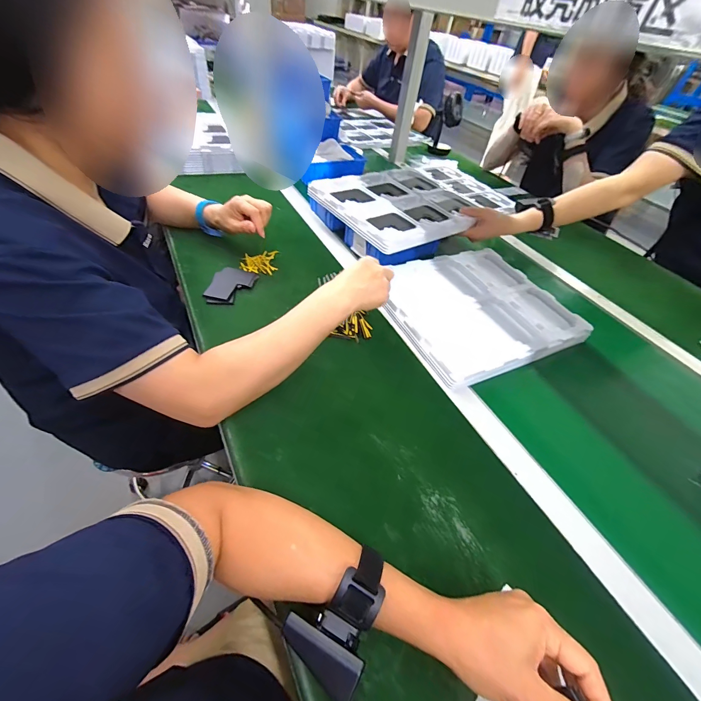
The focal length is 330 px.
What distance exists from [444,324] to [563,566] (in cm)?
34.5

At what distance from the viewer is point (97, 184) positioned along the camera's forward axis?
16.81 inches

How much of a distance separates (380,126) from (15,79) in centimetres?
123.1

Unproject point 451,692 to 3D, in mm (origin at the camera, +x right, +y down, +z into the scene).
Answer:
(84, 284, 277)

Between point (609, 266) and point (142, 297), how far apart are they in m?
0.968

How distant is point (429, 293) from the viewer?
1.973ft

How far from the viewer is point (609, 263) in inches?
32.06

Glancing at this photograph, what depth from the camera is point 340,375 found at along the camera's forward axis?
481mm

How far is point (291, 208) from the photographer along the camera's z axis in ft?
2.595

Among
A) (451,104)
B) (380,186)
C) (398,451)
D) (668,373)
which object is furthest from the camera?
(451,104)

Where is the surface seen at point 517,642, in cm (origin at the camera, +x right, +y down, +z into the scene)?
(12.2, 21.3, 24.3)

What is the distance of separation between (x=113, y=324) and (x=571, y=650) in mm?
480

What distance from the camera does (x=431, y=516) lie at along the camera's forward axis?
14.54 inches

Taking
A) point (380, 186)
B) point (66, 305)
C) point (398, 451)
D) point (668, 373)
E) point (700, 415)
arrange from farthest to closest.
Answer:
point (380, 186), point (668, 373), point (700, 415), point (398, 451), point (66, 305)

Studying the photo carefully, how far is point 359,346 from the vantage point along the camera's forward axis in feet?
1.726

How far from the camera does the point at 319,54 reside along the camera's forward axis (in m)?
1.601

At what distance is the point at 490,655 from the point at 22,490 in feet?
4.043

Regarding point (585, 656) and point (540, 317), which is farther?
point (540, 317)

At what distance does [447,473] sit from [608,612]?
19.4cm

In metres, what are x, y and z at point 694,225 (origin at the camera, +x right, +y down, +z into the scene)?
(0.846, -0.307, 0.818)

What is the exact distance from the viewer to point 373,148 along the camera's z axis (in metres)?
1.143

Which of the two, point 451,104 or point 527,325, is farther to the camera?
point 451,104

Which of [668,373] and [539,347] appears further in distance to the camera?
[668,373]
